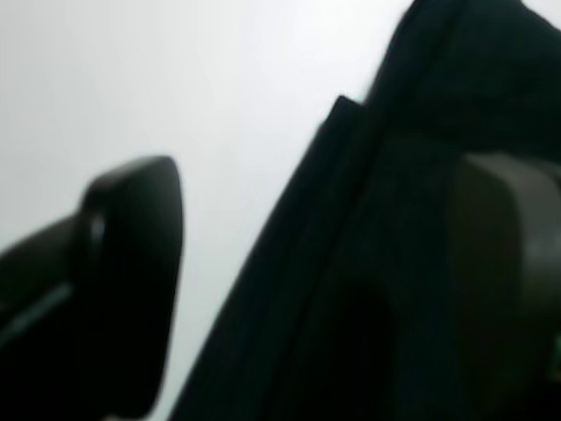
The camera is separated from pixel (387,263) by 0.15 m.
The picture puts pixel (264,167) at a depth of 0.16 m.
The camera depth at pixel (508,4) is 0.17 m.
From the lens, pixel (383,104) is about 0.16 m away.
